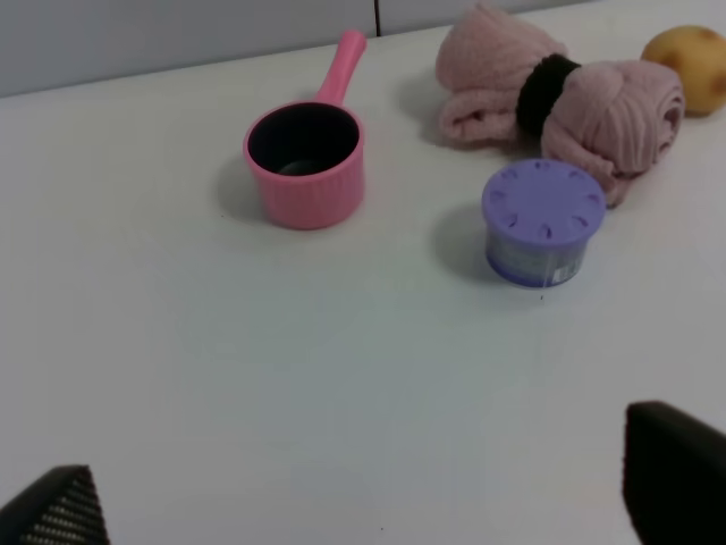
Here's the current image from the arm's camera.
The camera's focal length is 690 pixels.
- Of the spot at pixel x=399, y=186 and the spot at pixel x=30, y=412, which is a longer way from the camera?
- Between the spot at pixel x=399, y=186 and the spot at pixel x=30, y=412, the greater distance from the camera belongs to the spot at pixel x=399, y=186.
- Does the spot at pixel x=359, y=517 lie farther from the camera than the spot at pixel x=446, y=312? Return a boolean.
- False
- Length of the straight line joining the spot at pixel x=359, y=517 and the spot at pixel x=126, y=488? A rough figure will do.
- Going straight from the spot at pixel x=359, y=517 to the spot at pixel x=126, y=488 covers 0.13m.
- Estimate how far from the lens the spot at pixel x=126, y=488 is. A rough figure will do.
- Relative to the camera, the spot at pixel x=126, y=488 sits at a depth of 0.38m.
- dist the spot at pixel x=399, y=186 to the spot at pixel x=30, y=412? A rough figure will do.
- The straight-line distance between the spot at pixel x=399, y=186 and the spot at pixel x=30, y=412 is 0.29m.
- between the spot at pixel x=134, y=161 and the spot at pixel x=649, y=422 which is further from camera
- Between the spot at pixel x=649, y=422 and the spot at pixel x=134, y=161, the one that lies farther from the camera is the spot at pixel x=134, y=161.
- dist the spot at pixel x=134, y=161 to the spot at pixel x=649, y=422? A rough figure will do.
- Between the spot at pixel x=134, y=161 and the spot at pixel x=649, y=422, the distance is 0.53m.
